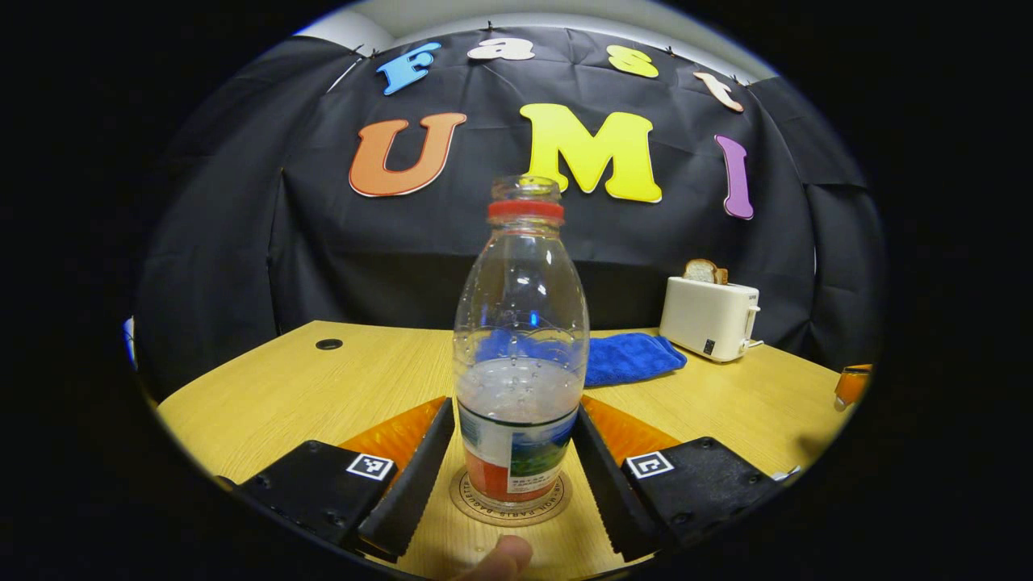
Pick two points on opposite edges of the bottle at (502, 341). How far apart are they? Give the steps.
Real span: about 5.6 cm
Edge pixels: (454, 337), (587, 349)
Apparent span = sqrt((587 - 454)^2 + (349 - 337)^2) = 134 px
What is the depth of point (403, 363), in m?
0.338
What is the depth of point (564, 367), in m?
0.097
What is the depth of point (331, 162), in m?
0.440
